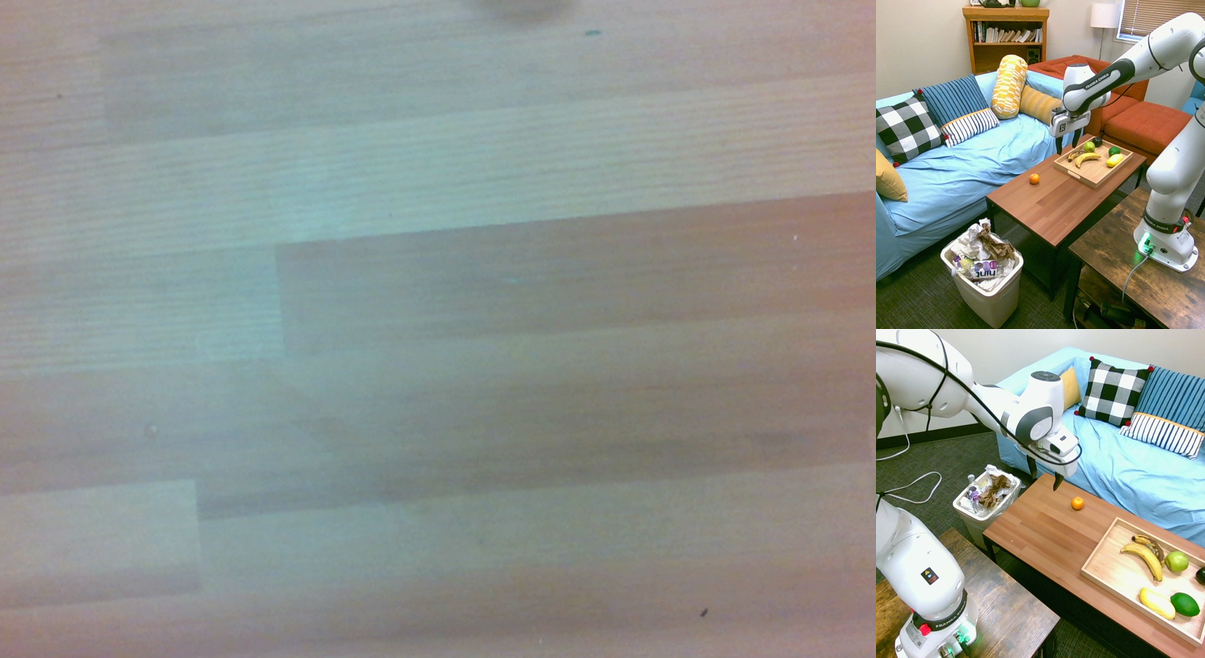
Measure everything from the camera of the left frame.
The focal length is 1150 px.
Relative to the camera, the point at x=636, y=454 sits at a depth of 415 millimeters.
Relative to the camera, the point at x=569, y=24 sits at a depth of 417 millimeters.
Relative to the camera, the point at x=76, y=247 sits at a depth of 411 millimeters.
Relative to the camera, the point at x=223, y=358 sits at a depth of 412 millimeters.
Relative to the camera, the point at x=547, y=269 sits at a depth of 416 millimeters.
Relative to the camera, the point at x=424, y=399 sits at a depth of 413 millimeters.
